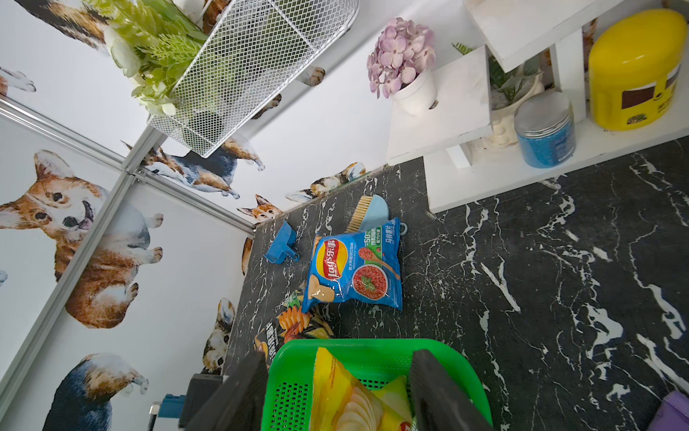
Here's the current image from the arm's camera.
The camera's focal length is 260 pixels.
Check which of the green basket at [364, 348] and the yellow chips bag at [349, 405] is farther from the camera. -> the green basket
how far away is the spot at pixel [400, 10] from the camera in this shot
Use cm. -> 41.4 cm
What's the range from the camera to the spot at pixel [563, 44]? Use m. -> 0.308 m
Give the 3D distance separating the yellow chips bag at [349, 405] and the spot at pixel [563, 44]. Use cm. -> 45.4 cm
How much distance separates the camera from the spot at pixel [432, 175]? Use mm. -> 538 mm
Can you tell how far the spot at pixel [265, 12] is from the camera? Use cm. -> 30.1 cm
